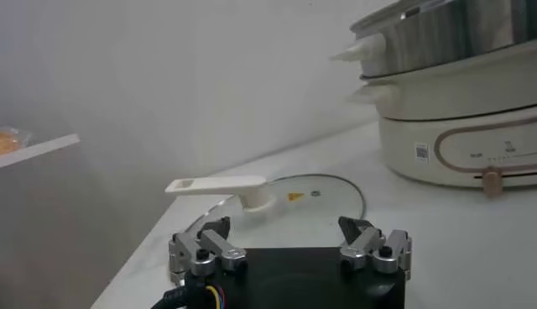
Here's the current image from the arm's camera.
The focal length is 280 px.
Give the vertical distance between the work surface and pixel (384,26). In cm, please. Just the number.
20
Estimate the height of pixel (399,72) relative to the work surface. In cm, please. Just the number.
15
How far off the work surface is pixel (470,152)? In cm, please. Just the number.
6
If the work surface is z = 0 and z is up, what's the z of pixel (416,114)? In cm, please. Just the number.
10
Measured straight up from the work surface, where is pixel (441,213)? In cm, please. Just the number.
0
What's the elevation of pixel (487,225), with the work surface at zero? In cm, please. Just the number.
0
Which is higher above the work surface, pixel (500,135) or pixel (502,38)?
pixel (502,38)
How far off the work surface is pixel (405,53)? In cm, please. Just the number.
17
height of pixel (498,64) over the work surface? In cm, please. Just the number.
14
